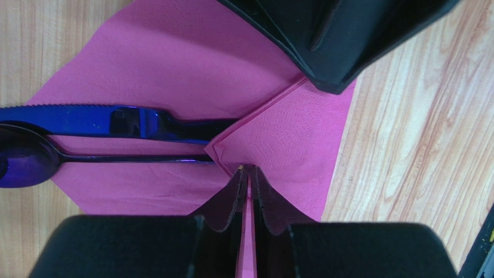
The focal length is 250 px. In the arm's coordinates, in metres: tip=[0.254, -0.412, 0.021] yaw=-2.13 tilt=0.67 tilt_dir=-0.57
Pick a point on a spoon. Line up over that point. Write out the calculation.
Spoon: pixel (23, 165)
Where the gripper would land: (249, 168)
Gap right in the picture ≈ -0.126 m
Gap up in the picture ≈ 0.006 m
Picture right, in the arm's axes = (cos(yaw), sin(yaw)) = (cos(-2.13), sin(-2.13)) = (-0.531, -0.848)
Picture up, in the arm's axes = (-sin(yaw), cos(yaw)) = (0.848, -0.531)
Move = gap right × picture right + gap up × picture up = -0.126 × (-0.531, -0.848) + 0.006 × (0.848, -0.531) = (0.072, 0.104) m
Goal = tip + move = (0.254, -0.412) + (0.072, 0.104) = (0.326, -0.308) m
Length of the move = √(0.072² + 0.104²) = 0.126 m
Lined up before moving (within 0.02 m)? 0.126 ≥ 0.02, so no
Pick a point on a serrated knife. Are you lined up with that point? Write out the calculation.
Serrated knife: pixel (87, 114)
Where the gripper would land: (249, 168)
Gap right in the picture ≈ -0.093 m
Gap up in the picture ≈ 0.034 m
Picture right, in the arm's axes = (cos(yaw), sin(yaw)) = (cos(-2.13), sin(-2.13)) = (-0.531, -0.848)
Picture up, in the arm's axes = (-sin(yaw), cos(yaw)) = (0.848, -0.531)
Move = gap right × picture right + gap up × picture up = -0.093 × (-0.531, -0.848) + 0.034 × (0.848, -0.531) = (0.078, 0.061) m
Goal = tip + move = (0.254, -0.412) + (0.078, 0.061) = (0.332, -0.351) m
Length of the move = √(0.078² + 0.061²) = 0.099 m
Lined up (within 0.02 m)? 0.099 ≥ 0.02, so no
